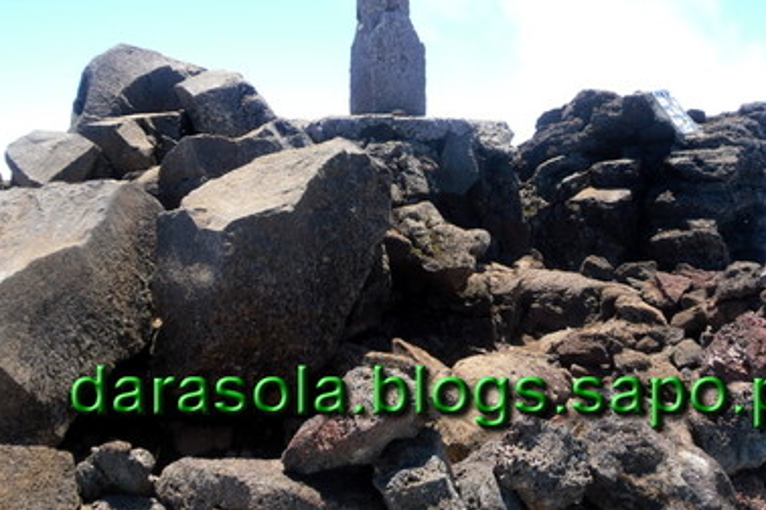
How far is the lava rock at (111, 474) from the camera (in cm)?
240.0
